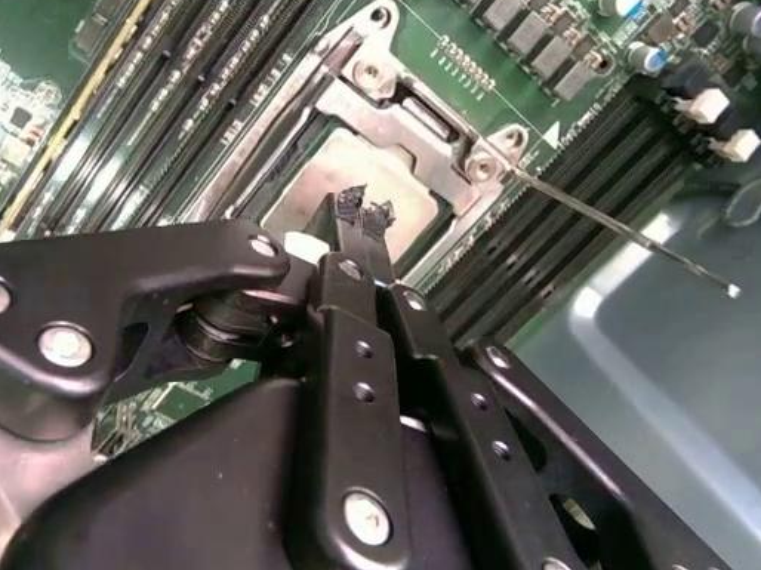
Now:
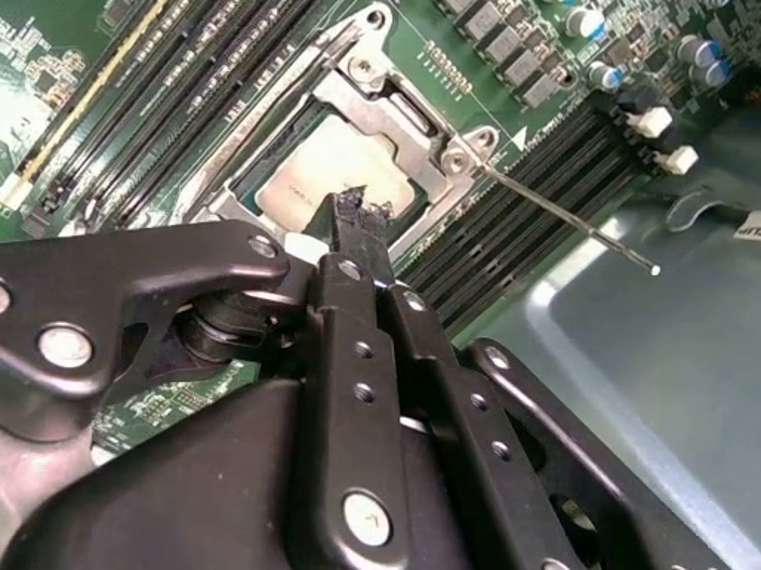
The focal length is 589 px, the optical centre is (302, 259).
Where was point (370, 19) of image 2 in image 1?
[374, 18]
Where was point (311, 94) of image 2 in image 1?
[314, 107]
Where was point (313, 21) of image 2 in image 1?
[309, 26]
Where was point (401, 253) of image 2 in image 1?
[428, 270]
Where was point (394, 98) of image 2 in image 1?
[407, 103]
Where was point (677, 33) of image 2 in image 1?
[728, 0]
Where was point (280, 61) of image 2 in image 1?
[276, 73]
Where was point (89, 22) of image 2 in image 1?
[61, 49]
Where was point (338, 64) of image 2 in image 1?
[341, 71]
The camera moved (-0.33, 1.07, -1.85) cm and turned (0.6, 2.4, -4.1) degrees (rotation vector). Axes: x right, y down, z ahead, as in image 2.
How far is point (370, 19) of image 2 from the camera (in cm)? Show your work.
Match in image 1: (374, 18)
Lens distortion: small
Corrected for the turn = (374, 18) rotated by (-0.6, -2.4, 4.1) degrees = (365, 31)
Parallax in y = 31 − 19 = 12 px
Pixels from centre = 31 − 259 = -228 px
Depth = (focal length × move down − pixels from centre × move ahead) ÷ parallax = (589 × 1.07 − (-228) × (-1.85)) ÷ 12 = (630.23 − 421.8) ÷ 12 = 208.43 ÷ 12 = 17.4 cm
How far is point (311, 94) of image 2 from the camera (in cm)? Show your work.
Match in image 1: (314, 107)
Lens distortion: small
Corrected for the turn = (314, 107) rotated by (-0.6, -2.4, 4.1) degrees = (300, 114)
Parallax in y = 114 − 94 = 20 px
Pixels from centre = 114 − 259 = -145 px
Depth = (focal length × move down − pixels from centre × move ahead) ÷ parallax = (589 × 1.07 − (-145) × (-1.85)) ÷ 20 = (630.23 − 268.25) ÷ 20 = 361.98 ÷ 20 = 18.1 cm
